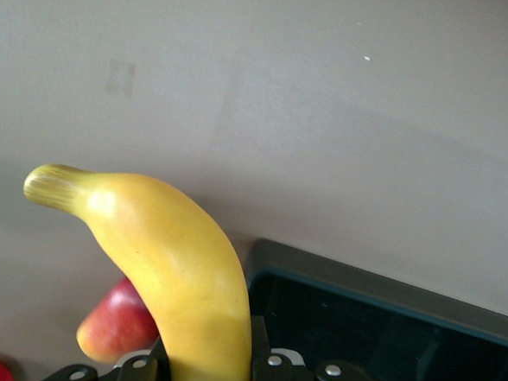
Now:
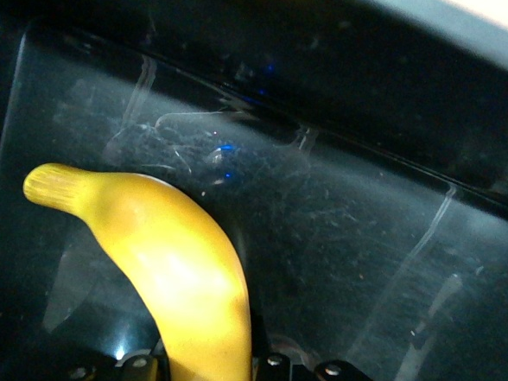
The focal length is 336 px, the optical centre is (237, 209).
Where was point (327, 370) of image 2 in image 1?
on the gripper
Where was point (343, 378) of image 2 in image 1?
on the gripper
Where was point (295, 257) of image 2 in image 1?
[355, 337]
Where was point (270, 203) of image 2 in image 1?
[342, 316]
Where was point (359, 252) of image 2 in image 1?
[384, 331]
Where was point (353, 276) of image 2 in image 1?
[382, 342]
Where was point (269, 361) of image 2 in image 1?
on the gripper
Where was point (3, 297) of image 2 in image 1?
hidden
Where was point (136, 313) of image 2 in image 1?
hidden
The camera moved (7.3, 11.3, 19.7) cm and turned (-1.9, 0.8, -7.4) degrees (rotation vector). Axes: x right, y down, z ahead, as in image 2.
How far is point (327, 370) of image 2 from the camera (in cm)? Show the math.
Match in image 1: it moves with the camera, so can't triangulate
Depth ≈ 10.8 cm
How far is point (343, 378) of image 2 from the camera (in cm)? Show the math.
Match in image 1: it moves with the camera, so can't triangulate
Depth ≈ 10.4 cm
